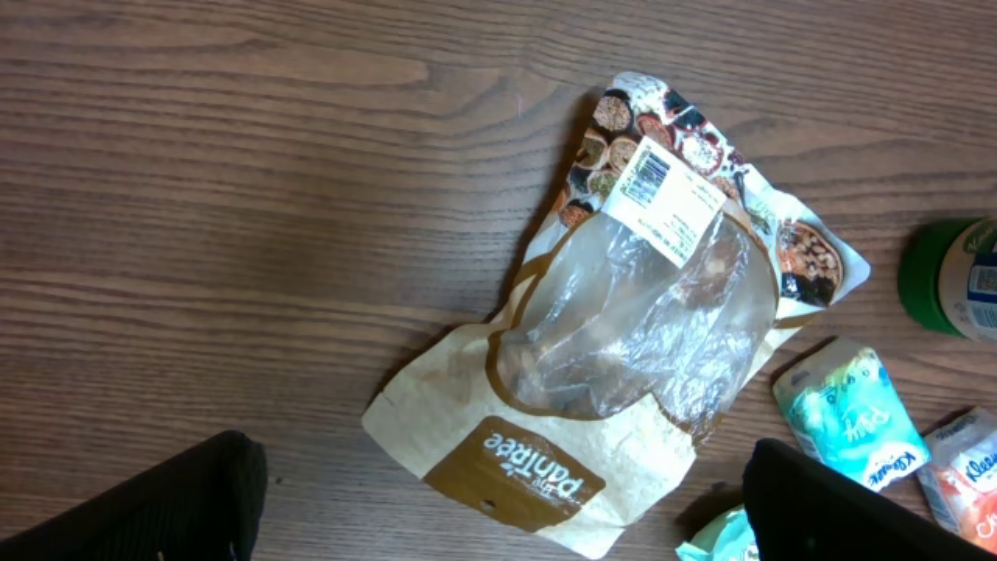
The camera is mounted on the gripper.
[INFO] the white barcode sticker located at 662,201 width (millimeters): 45
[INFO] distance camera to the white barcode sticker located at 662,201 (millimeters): 220
